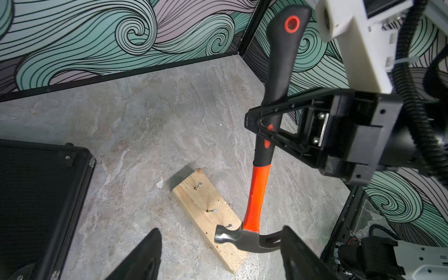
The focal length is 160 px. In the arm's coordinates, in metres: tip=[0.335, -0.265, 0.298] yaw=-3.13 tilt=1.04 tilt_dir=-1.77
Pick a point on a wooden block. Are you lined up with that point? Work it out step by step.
Wooden block: pixel (201, 199)
Where the gripper would land if lowered straight down: (174, 239)
Error right in the image ≈ 0.044 m
Error up in the image ≈ 0.070 m
Image right, in the arm's axes = (cos(yaw), sin(yaw)) = (cos(-3.13), sin(-3.13)) = (-1.000, -0.012)
Image up, in the arm's axes = (-sin(yaw), cos(yaw)) = (0.012, -1.000)
Move = error right × image right + error up × image up = 0.044 × (-1.000, -0.012) + 0.070 × (0.012, -1.000) = (-0.043, -0.071) m
Target = tip + move = (0.335, -0.265) + (-0.043, -0.071) = (0.292, -0.336) m
Distance to move = √((-0.043)² + (-0.071)²) = 0.083 m
Lined up (within 0.02 m)? 0.083 ≥ 0.02, so no
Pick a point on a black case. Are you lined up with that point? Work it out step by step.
Black case: pixel (45, 172)
Where the gripper would land if lowered straight down: (174, 239)
Error right in the image ≈ -0.229 m
Error up in the image ≈ 0.090 m
Image right, in the arm's axes = (cos(yaw), sin(yaw)) = (cos(-3.13), sin(-3.13)) = (-1.000, -0.012)
Image up, in the arm's axes = (-sin(yaw), cos(yaw)) = (0.012, -1.000)
Move = error right × image right + error up × image up = -0.229 × (-1.000, -0.012) + 0.090 × (0.012, -1.000) = (0.230, -0.087) m
Target = tip + move = (0.335, -0.265) + (0.230, -0.087) = (0.565, -0.352) m
Distance to move = √(0.230² + (-0.087)²) = 0.246 m
Lined up (within 0.02 m)? 0.246 ≥ 0.02, so no
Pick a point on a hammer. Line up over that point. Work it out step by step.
Hammer: pixel (285, 29)
Where the gripper would land if lowered straight down: (174, 239)
Error right in the image ≈ 0.043 m
Error up in the image ≈ 0.150 m
Image right, in the arm's axes = (cos(yaw), sin(yaw)) = (cos(-3.13), sin(-3.13)) = (-1.000, -0.012)
Image up, in the arm's axes = (-sin(yaw), cos(yaw)) = (0.012, -1.000)
Move = error right × image right + error up × image up = 0.043 × (-1.000, -0.012) + 0.150 × (0.012, -1.000) = (-0.041, -0.151) m
Target = tip + move = (0.335, -0.265) + (-0.041, -0.151) = (0.294, -0.416) m
Distance to move = √((-0.041)² + (-0.151)²) = 0.156 m
Lined up before the move (within 0.02 m)? 0.156 ≥ 0.02, so no
